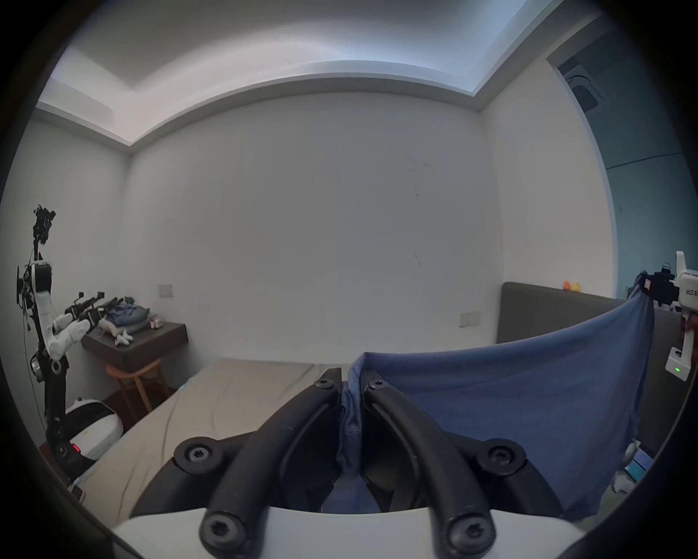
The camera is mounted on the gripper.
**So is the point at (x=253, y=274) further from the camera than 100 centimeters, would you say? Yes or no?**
no

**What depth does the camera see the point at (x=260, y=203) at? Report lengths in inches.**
around 25.2 inches

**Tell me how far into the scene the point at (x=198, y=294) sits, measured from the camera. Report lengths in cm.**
around 63.9 centimeters

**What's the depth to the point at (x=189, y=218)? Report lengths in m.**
around 0.624 meters

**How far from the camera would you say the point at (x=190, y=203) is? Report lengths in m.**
around 0.621 meters

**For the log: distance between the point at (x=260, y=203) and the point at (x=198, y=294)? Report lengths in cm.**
around 40.7 centimeters

